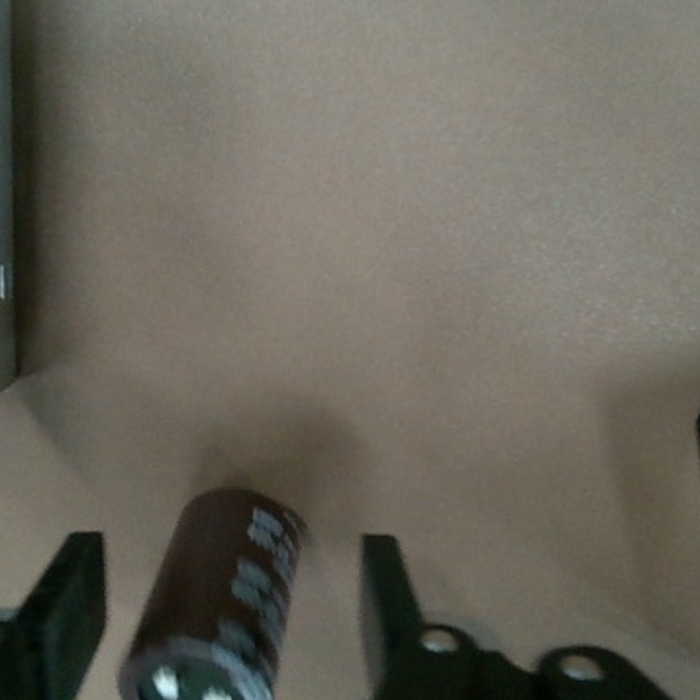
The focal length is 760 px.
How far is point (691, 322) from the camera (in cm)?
16.8
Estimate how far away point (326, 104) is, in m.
0.164
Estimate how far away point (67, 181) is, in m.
0.169
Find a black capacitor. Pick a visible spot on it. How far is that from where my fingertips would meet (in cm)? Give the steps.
Where the fingertips would meet: pixel (229, 607), depth ≈ 16.4 cm
Black capacitor: pixel (202, 659), depth ≈ 12.4 cm
Ahead = object depth - fingertip depth = 12.4 - 16.4 = -4.0 cm
Right of the fingertips ≈ -0.2 cm
Down from the fingertips ≈ -0.7 cm
Straight-line distance = √(ahead² + right² + down²) = √((-4.0)² + (-0.2)² + (-0.7)²) = 4.1 cm
